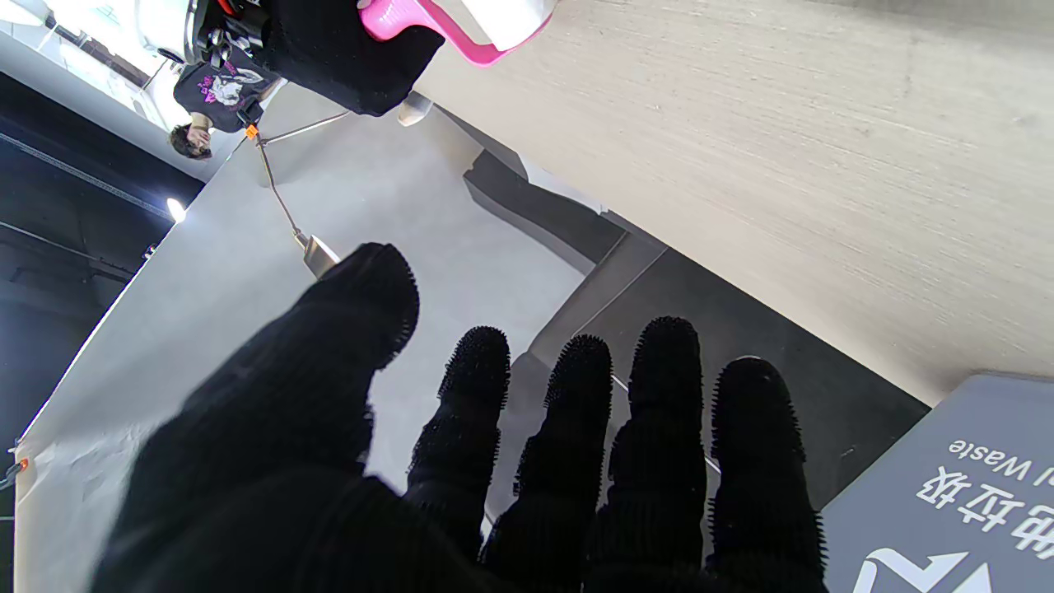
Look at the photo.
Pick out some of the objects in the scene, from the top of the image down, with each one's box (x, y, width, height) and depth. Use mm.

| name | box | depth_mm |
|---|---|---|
| black cloth | [254, 0, 190, 116] | 273 |
| black cloth | [174, 48, 106, 85] | 295 |

